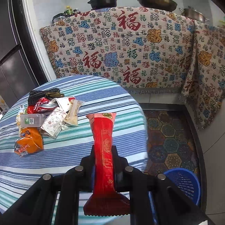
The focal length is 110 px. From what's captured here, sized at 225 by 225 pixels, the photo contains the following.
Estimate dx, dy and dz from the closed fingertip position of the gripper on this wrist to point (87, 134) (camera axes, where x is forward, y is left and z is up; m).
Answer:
(0.121, 0.051, -0.008)

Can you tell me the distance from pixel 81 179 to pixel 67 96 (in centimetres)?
35.9

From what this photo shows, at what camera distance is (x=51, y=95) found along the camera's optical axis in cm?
28.4

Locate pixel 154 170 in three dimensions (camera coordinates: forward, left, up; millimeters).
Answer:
(556, -272, -353)

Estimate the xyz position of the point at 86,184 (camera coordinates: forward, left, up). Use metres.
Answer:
(0.064, 0.019, -0.053)

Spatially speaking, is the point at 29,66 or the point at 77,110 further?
the point at 29,66

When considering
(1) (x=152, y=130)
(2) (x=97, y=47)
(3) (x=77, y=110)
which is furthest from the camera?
(1) (x=152, y=130)

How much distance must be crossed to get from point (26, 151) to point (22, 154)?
0.020 metres

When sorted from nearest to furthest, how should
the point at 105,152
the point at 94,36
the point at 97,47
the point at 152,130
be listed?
the point at 105,152 → the point at 94,36 → the point at 97,47 → the point at 152,130

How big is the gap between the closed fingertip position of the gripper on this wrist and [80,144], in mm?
124

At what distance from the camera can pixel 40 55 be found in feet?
1.655

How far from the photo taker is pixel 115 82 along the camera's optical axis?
0.701 m

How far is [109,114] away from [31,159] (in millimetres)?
242

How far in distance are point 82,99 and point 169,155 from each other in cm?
65.3

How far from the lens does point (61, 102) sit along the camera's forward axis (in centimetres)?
28.2

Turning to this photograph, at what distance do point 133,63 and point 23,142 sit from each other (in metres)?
0.656

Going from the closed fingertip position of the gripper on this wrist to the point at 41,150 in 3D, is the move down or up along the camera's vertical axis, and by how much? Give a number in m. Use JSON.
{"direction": "down", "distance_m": 0.051}

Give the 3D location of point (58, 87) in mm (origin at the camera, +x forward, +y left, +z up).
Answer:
(440, 250, 120)

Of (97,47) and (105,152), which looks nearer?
(105,152)

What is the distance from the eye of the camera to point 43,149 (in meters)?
0.218

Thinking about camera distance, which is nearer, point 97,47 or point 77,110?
point 77,110

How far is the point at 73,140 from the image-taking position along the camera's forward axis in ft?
0.776

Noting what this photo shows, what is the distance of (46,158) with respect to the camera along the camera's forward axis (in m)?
0.200

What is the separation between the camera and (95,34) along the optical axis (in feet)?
1.554

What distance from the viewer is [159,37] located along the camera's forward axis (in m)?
0.448

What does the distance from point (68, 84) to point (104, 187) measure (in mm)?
468

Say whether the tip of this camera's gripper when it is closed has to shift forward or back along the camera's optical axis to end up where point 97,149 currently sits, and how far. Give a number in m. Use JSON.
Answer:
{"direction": "back", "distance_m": 0.024}
